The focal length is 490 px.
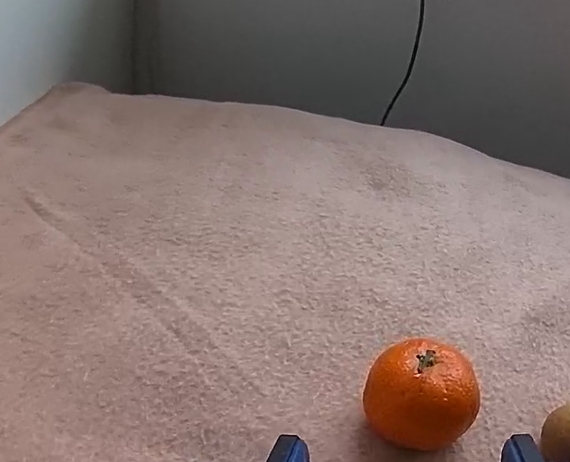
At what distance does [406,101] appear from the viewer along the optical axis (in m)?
0.447

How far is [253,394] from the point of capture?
157 mm

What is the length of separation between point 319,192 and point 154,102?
0.150 meters

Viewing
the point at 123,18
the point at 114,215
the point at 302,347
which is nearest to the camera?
the point at 302,347

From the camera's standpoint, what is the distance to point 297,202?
9.67 inches

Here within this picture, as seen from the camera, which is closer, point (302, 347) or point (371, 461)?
point (371, 461)

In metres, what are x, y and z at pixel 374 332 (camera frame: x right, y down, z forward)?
(0.034, 0.039, 0.183)

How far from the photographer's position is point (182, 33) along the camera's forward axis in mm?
454

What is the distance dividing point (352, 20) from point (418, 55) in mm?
69

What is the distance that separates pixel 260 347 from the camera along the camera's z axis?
0.172 meters

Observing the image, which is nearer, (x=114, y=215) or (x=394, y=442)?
(x=394, y=442)

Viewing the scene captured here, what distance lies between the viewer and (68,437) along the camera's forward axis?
0.135 metres

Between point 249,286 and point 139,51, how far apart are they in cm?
37.4

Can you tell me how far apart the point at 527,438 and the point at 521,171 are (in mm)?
257

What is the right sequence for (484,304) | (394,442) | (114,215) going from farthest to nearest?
(114,215) > (484,304) > (394,442)

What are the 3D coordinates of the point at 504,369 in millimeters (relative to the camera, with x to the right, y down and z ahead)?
(85, 53, 171)

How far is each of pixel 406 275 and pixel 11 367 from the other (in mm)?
167

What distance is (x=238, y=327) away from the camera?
0.179 m

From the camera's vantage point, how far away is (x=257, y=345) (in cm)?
17.3

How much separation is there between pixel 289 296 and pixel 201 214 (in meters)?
0.066

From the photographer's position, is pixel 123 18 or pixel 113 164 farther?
pixel 123 18

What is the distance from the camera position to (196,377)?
0.159m

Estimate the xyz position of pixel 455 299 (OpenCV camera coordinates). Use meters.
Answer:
(0.073, 0.029, 0.201)
